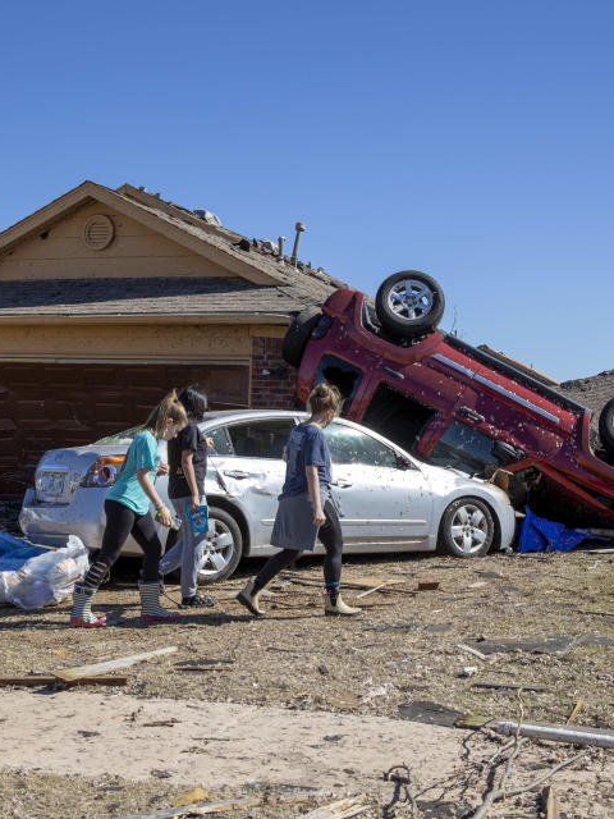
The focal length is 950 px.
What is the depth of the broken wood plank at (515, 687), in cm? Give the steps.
Endpoints: (472, 684), (550, 689)
True size: about 38.7 cm
Size in the image = sqrt((550 - 472)^2 + (689 - 684)^2) = 78 px
Distance = focal length * true size / size in the image = 950 * 38.7 / 78 = 471.3 cm
